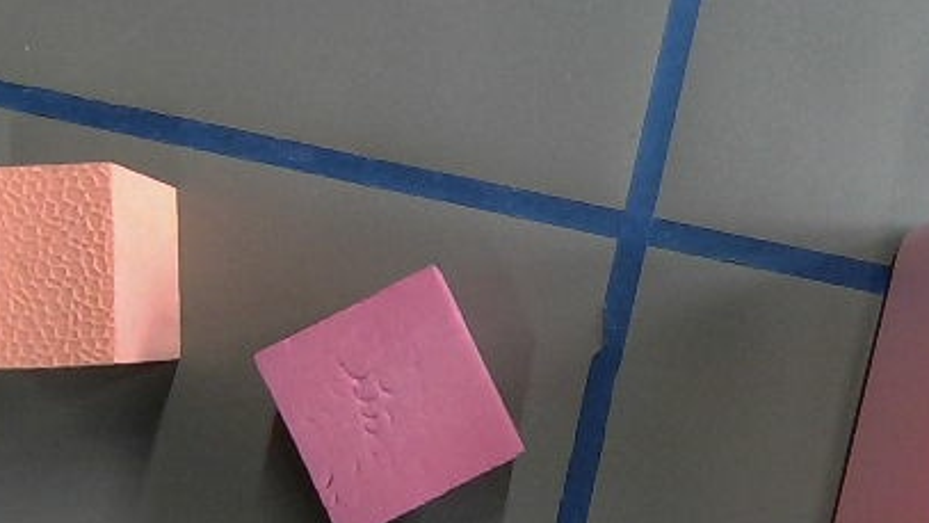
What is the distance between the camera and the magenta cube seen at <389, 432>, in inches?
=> 12.1 in
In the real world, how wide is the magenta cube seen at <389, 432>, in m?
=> 0.059 m
